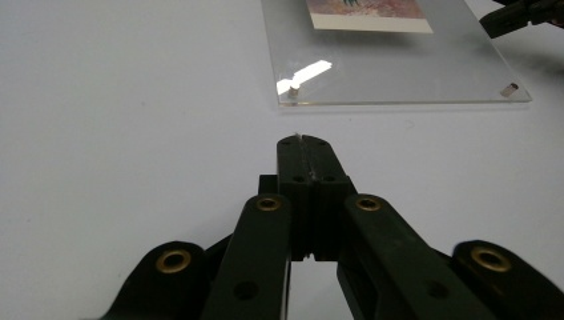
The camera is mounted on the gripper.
Query: For this image, determine the depth of point (310, 204). Report lengths in cm.
Result: 8.6 centimeters.
Query: What distance is point (89, 146) from the camera at, in cm?
Result: 18.7 centimeters.
Query: Depth of point (318, 98) minus depth of point (88, 187), in cm?
Result: 8.1 centimeters.
Query: How far away does point (278, 90) sit from the point where this was shot, in cm?
Result: 24.8 centimeters.
Query: camera to point (527, 196) distance pls
Report lengths in cm.
Result: 20.6 centimeters.
